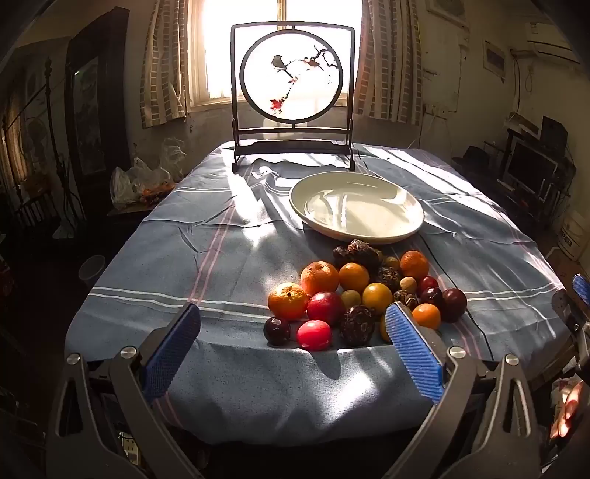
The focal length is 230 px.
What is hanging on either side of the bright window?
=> Patterned curtains hang on either side of the window.
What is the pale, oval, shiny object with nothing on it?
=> It is an empty plate.
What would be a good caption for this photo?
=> A robot's grippers reach toward a pile of colorful fruit on a sunlit table, with an empty plate and a decorative bird screen behind it.
Range to the empty white plate at (356, 207) in cm? No need to be exact. Just the number.
=> 43
Depth reading at the surface at (312, 91) in cm? No need to be exact. Just the number.
=> 56
